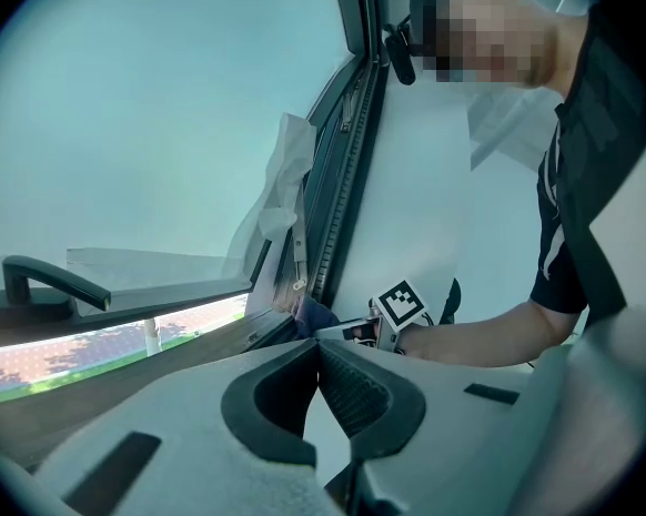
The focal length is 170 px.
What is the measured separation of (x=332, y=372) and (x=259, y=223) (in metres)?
0.325

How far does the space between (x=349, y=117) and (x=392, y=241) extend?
0.332m

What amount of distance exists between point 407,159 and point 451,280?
1.018 ft

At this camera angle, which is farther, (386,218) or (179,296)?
(386,218)

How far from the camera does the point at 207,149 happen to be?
0.184 metres

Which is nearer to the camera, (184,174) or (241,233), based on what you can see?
(184,174)

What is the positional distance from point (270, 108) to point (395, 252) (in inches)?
15.56

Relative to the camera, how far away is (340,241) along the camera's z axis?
1.207 ft

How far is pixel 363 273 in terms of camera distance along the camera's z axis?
1.265 ft

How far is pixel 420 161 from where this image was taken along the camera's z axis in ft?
1.161

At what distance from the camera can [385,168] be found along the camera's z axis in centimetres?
37.6

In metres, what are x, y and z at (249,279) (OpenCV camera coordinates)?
(-0.172, 0.050, 0.368)

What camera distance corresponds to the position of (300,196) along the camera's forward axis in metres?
0.356

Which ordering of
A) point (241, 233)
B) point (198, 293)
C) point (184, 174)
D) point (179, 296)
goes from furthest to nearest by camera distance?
point (241, 233)
point (198, 293)
point (179, 296)
point (184, 174)

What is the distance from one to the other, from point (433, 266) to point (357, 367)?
0.362 m

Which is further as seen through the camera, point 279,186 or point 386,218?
point 386,218

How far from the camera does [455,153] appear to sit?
32.6 cm

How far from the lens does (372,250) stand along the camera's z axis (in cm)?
38.2

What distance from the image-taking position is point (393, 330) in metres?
0.221

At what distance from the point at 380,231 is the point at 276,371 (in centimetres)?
36.6

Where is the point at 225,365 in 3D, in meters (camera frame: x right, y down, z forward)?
(-0.047, 0.053, 0.066)

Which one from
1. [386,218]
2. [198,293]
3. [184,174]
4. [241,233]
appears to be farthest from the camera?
[386,218]

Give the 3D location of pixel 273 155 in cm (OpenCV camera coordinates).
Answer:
(-9.8, -20.7, 29.9)
